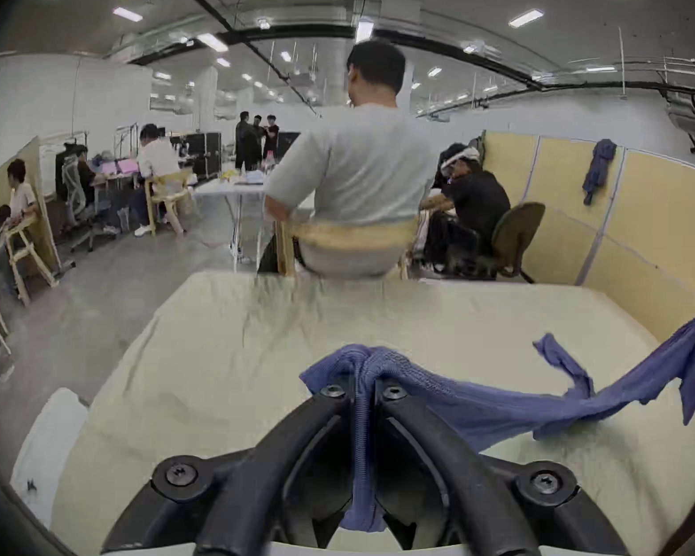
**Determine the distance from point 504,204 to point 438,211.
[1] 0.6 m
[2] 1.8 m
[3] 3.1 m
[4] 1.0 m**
1

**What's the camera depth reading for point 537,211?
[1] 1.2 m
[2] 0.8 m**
1

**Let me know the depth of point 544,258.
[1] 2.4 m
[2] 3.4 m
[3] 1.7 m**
3

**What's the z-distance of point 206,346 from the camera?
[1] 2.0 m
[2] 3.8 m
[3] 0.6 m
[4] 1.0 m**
3

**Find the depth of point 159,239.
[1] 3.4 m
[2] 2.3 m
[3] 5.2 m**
2

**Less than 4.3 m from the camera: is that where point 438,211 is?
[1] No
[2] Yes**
2

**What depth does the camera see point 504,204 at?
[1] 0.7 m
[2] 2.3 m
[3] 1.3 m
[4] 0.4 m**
3

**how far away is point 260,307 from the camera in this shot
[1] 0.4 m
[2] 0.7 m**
2

